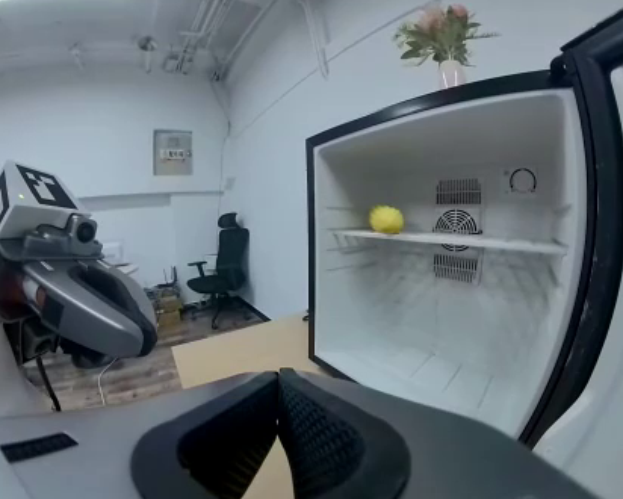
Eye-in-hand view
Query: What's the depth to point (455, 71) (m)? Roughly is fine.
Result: Seen from the camera, point (455, 71) lies at a depth of 0.3 m.
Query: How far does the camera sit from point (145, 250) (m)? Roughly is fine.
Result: The distance from the camera to point (145, 250) is 2.2 m.
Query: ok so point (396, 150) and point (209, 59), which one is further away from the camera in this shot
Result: Of point (396, 150) and point (209, 59), the one sitting further away is point (209, 59).
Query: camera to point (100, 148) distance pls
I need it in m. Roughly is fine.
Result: From where the picture was taken, point (100, 148) is about 1.7 m away.
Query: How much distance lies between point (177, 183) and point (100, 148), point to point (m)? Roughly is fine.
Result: distance from point (177, 183) to point (100, 148) is roughly 1.0 m
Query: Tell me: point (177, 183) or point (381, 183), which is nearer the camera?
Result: Depth-wise, of point (177, 183) and point (381, 183), the nearer is point (381, 183).
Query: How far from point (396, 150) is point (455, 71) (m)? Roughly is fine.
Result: The real-world distance between point (455, 71) and point (396, 150) is approximately 0.2 m.
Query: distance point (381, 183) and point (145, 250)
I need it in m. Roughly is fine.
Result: As the crow flies, point (381, 183) to point (145, 250) is 2.6 m.
